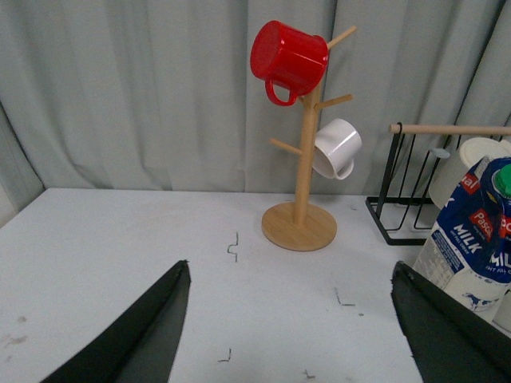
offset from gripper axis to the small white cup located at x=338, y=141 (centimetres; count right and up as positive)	11.3, -9.4
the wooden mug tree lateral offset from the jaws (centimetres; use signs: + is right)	6.0
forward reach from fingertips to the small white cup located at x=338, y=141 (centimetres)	36.6
